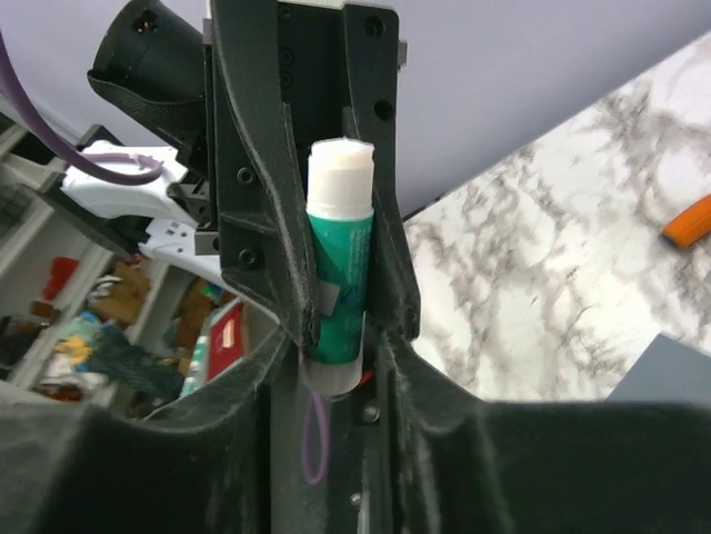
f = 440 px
From where the picture was taken, the envelope at <671, 374> is about 35.6 centimetres away.
Point <27, 342> has a depth from the camera of 183.0 centimetres.
In camera coordinates, point <287, 91> has a depth of 16.0 centimetres.
In the comparison between point <367, 190> and point <378, 131>, the closer to the camera is point <367, 190>.
From the lens, point <253, 344> is about 85.1 centimetres away.
From the viewpoint of this photo, point <436, 190> is 75.7 centimetres away.
